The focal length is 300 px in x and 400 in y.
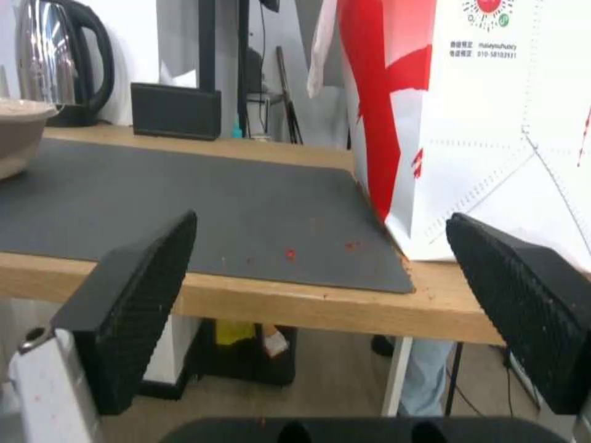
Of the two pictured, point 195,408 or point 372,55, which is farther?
point 195,408

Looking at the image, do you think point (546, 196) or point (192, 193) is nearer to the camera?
point (546, 196)

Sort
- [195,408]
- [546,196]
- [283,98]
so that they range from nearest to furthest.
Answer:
[546,196] → [195,408] → [283,98]

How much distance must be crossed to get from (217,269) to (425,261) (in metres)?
0.202

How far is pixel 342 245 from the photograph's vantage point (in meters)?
0.305

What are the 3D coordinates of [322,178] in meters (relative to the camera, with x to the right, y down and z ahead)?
(0.048, -0.056, 0.540)

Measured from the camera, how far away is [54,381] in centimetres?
5.7

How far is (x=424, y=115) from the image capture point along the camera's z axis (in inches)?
10.85

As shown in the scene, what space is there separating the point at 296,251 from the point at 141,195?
233mm

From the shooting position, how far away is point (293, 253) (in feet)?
0.925

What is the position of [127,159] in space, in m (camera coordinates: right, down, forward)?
(-0.307, -0.083, 0.531)

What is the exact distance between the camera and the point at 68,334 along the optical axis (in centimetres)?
6.2

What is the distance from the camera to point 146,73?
0.824 meters

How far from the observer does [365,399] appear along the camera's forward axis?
1.237 m

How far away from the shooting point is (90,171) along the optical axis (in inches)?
17.67

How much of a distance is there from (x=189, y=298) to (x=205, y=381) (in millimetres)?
1098

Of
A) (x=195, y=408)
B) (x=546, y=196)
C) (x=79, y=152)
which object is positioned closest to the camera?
(x=546, y=196)

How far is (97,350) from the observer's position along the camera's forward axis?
63mm

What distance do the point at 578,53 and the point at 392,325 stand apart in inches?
9.51

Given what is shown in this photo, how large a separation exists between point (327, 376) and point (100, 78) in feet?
3.858

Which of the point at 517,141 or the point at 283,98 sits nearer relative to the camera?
the point at 517,141

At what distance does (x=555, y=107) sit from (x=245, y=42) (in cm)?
131.5

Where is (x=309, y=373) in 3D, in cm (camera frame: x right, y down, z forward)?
(5.8, 51.2, 130.8)
